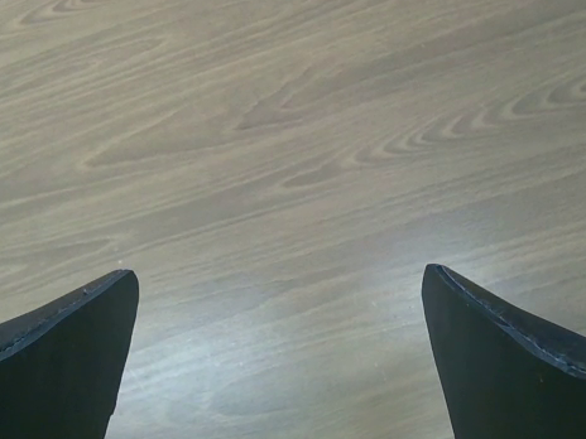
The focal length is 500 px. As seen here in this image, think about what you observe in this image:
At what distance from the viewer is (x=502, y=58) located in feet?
1.214

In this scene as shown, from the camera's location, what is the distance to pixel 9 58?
1.536 ft

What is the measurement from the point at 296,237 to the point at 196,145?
0.115 m

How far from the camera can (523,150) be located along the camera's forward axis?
1.142ft

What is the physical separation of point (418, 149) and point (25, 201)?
0.325 metres

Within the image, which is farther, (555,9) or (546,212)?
(555,9)

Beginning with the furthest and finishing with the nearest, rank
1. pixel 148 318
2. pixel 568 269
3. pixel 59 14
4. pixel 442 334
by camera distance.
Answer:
pixel 59 14 → pixel 148 318 → pixel 568 269 → pixel 442 334

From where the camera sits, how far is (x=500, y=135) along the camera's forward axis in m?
0.354

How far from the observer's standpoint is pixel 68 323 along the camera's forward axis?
105 millimetres

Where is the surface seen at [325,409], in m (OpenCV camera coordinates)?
(0.021, 0.125, 0.329)

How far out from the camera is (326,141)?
0.380m

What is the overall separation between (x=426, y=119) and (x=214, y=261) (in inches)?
7.48

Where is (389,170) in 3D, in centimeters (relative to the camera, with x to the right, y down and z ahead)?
(7.1, -3.6, 36.4)

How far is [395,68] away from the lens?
0.385 m

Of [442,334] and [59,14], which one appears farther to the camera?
[59,14]

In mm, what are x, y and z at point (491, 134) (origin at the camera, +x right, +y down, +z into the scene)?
(143, -61, 356)

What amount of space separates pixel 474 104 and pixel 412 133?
0.164 ft

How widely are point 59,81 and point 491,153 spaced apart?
37.4cm

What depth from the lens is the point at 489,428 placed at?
100mm

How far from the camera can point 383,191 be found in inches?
14.21

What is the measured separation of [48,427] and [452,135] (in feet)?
1.074

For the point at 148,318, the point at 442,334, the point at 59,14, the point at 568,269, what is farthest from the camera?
the point at 59,14

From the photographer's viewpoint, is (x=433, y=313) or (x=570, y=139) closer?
(x=433, y=313)
